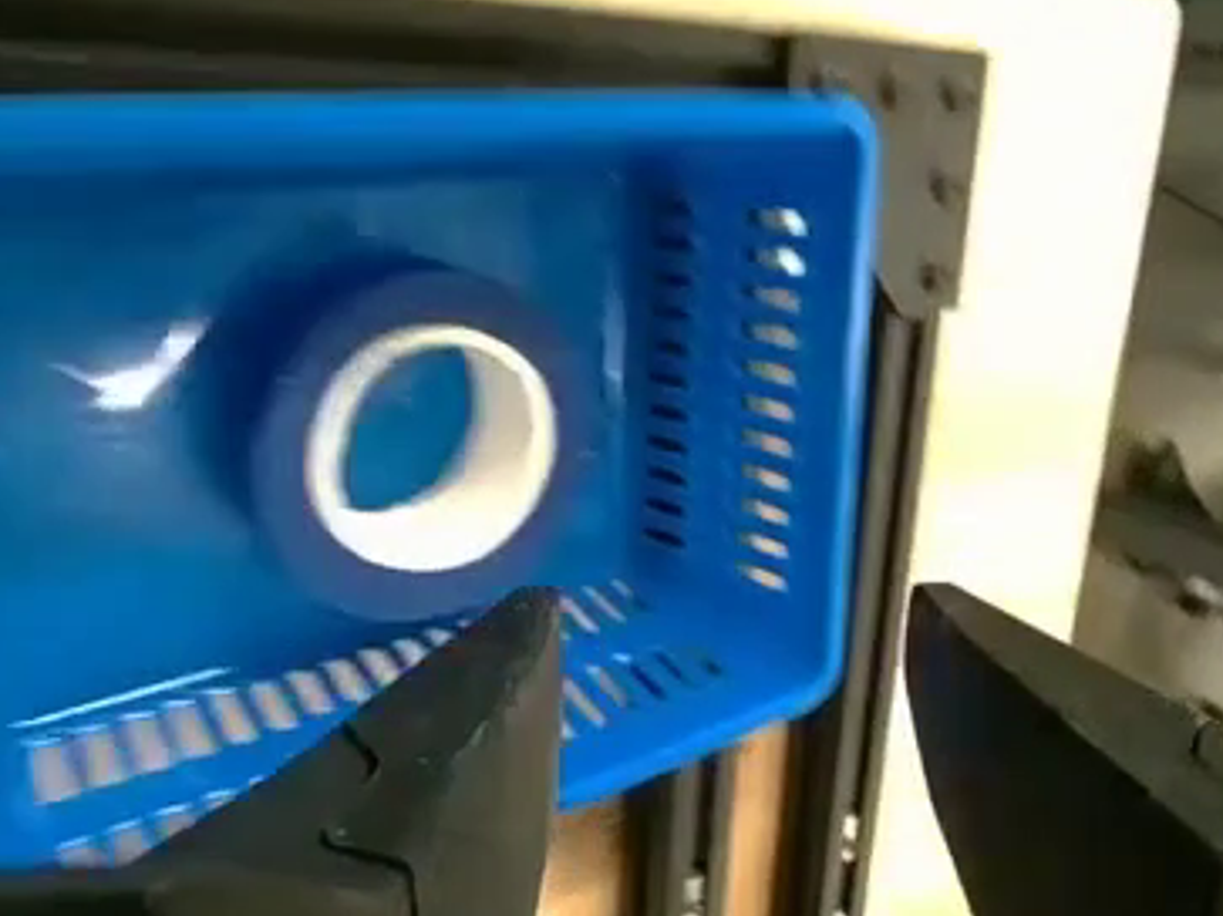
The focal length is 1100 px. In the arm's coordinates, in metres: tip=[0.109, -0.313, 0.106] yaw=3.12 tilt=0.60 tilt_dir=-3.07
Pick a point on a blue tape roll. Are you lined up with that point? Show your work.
Blue tape roll: at (405, 560)
Spot straight below the gripper: (356, 385)
Offset right in the image ≈ 0.000 m
Offset up in the image ≈ -0.027 m
Image right, in the arm's axes = (cos(yaw), sin(yaw)) = (cos(3.12), sin(3.12)) = (-1.000, 0.022)
Image up, in the arm's axes = (-sin(yaw), cos(yaw)) = (-0.022, -1.000)
Move = offset right × image right + offset up × image up = 0.000 × (-1.000, 0.022) + (-0.027) × (-0.022, -1.000) = (0.001, 0.027) m
New position = tip + move = (0.109, -0.313) + (0.001, 0.027) = (0.110, -0.286) m
Length of the move = √(0.001² + 0.027²) = 0.027 m
Lined up (within 0.02 m)? 0.027 ≥ 0.02, so no
